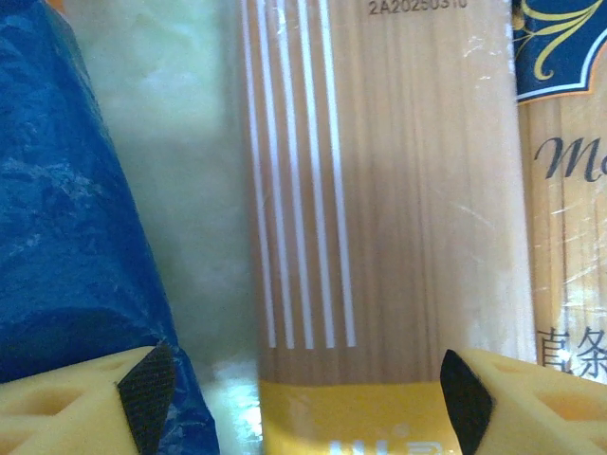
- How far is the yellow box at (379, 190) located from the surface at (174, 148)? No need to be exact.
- 66 mm.
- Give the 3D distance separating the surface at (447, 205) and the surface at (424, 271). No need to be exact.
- 19 mm.
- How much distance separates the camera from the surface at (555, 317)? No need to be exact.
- 110 mm.
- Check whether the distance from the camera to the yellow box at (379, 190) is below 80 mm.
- No.
